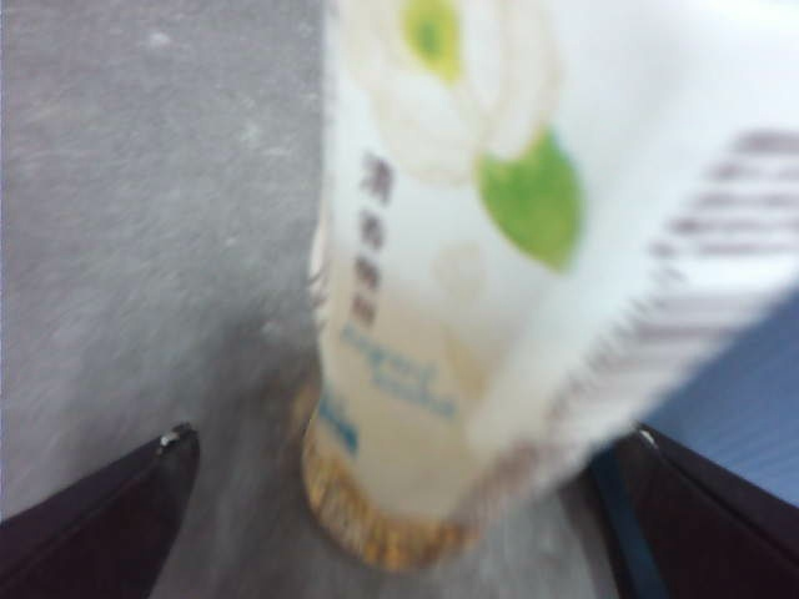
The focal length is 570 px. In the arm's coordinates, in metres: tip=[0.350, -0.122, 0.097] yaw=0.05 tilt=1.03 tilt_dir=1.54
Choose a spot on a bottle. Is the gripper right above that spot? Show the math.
Bottle: pixel (501, 287)
Spot straight below the gripper: (382, 535)
Gap right in the picture ≈ 0.001 m
Gap up in the picture ≈ -0.011 m, ignoring height (the point only appears above the landing spot because of the viewpoint)
Picture right, in the arm's axes = (cos(yaw), sin(yaw)) = (cos(0.05), sin(0.05)) = (0.999, 0.050)
Picture up, in the arm's axes = (-sin(yaw), cos(yaw)) = (-0.050, 0.999)
Move = gap right * picture right + gap up * picture up = 0.001 * (0.999, 0.050) + (-0.011) * (-0.050, 0.999) = (0.002, -0.011) m
Goal = tip + move = (0.350, -0.122) + (0.002, -0.011) = (0.352, -0.133) m
Distance to move = sqrt(0.002^2 + (-0.011)^2) = 0.011 m
Lined up (within 0.02 m)? 0.011 < 0.02, so yes
